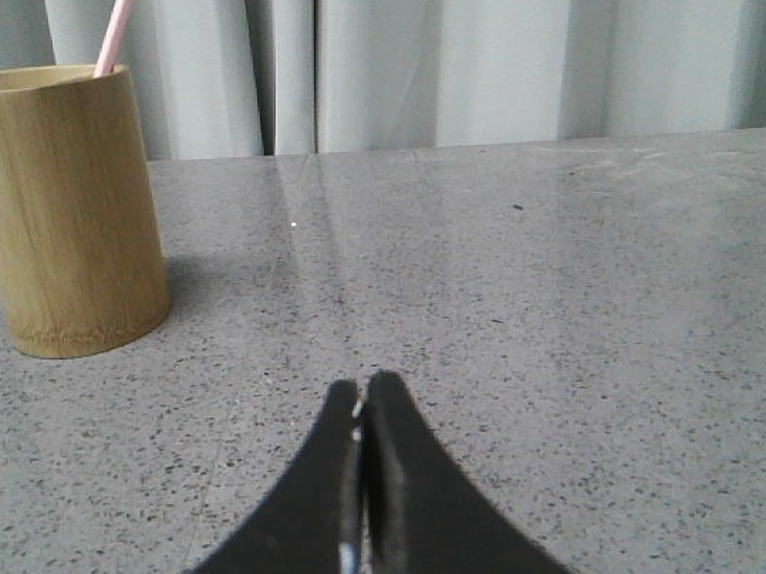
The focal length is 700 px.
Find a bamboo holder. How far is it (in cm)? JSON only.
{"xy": [47, 137], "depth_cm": 29.7}
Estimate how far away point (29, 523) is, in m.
0.24
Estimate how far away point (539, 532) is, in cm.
22.2
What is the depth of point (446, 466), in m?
0.08
